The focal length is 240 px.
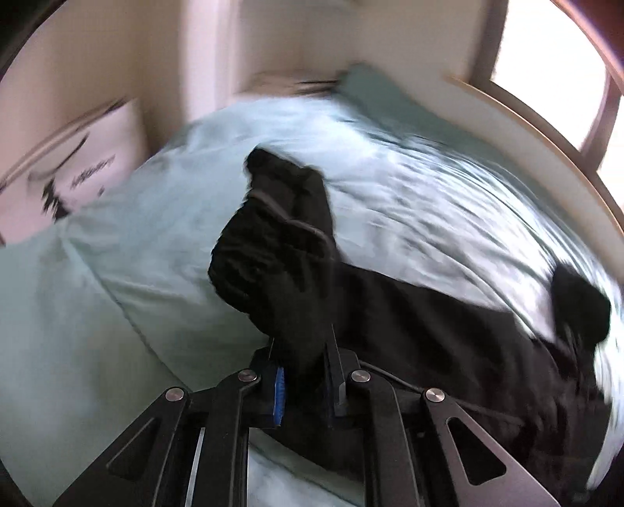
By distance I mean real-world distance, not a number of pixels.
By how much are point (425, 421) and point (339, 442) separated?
0.084m

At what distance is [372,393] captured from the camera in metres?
0.063

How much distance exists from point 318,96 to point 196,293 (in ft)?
2.265

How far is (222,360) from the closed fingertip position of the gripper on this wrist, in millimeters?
87

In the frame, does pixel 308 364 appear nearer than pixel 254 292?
Yes

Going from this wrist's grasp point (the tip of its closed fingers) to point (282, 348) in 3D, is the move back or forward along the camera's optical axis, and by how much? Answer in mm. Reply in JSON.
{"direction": "back", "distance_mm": 39}

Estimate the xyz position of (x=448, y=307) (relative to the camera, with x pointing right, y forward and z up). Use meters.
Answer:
(0.122, 0.179, -0.037)

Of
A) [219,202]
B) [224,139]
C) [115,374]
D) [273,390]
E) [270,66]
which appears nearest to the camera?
[273,390]

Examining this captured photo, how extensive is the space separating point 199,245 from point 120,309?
0.364 feet

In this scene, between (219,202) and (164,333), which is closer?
(164,333)

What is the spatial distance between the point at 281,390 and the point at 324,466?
92 mm

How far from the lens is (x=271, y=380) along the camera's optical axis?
7.3 cm

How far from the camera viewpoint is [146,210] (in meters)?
0.259

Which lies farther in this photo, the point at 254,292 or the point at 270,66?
the point at 270,66

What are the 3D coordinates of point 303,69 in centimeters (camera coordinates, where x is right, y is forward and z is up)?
(-1.6, 69.8, 75.4)

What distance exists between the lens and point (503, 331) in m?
0.162

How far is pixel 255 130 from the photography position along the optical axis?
0.385m

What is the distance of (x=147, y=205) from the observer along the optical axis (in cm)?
26.3

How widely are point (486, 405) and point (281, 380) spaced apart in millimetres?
179

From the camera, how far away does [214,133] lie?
35.8cm

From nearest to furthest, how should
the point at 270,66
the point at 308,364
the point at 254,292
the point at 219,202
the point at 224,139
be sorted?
1. the point at 308,364
2. the point at 254,292
3. the point at 219,202
4. the point at 224,139
5. the point at 270,66

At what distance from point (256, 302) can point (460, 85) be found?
909 mm

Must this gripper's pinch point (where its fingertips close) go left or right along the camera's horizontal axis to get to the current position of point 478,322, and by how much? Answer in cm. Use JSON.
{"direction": "right", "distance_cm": 15.2}

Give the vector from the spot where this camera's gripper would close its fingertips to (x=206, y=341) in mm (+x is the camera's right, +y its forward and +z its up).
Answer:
(-83, 48, -29)

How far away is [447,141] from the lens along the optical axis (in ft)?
1.888

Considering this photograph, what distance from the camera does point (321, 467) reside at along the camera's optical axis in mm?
108

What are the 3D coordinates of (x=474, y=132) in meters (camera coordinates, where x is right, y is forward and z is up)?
(0.579, 0.587, 0.460)
